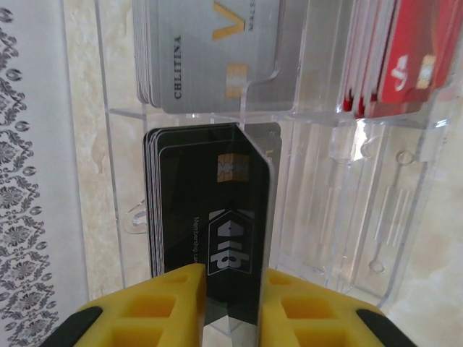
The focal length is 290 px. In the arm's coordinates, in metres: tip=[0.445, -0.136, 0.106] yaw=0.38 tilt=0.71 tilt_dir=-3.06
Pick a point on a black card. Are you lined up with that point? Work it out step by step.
Black card: pixel (235, 217)
Going straight down, the gripper lands at: (330, 204)
Error right in the image ≈ -0.008 m
Error up in the image ≈ 0.015 m (as if seen from straight overhead; perspective puts the point's pixel below the landing spot)
Image right, in the arm's axes = (cos(yaw), sin(yaw)) = (cos(0.38), sin(0.38)) = (0.929, 0.371)
Image up, in the arm's axes = (-sin(yaw), cos(yaw)) = (-0.371, 0.929)
Move = error right * image right + error up * image up = -0.008 * (0.929, 0.371) + 0.015 * (-0.371, 0.929) = (-0.013, 0.011) m
New position = tip + move = (0.445, -0.136) + (-0.013, 0.011) = (0.432, -0.125) m
Length of the move = sqrt((-0.013)^2 + 0.011^2) = 0.017 m
Lined up (within 0.02 m)? 0.017 < 0.02, so yes
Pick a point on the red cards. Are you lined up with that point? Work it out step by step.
Red cards: pixel (405, 58)
Going straight down, the gripper lands at: (330, 204)
Error right in the image ≈ 0.035 m
Error up in the image ≈ 0.070 m
Image right, in the arm's axes = (cos(yaw), sin(yaw)) = (cos(0.38), sin(0.38)) = (0.929, 0.371)
Image up, in the arm's axes = (-sin(yaw), cos(yaw)) = (-0.371, 0.929)
Move = error right * image right + error up * image up = 0.035 * (0.929, 0.371) + 0.070 * (-0.371, 0.929) = (0.007, 0.078) m
New position = tip + move = (0.445, -0.136) + (0.007, 0.078) = (0.452, -0.058) m
Length of the move = sqrt(0.007^2 + 0.078^2) = 0.078 m
Lined up (within 0.02 m)? 0.078 >= 0.02, so no
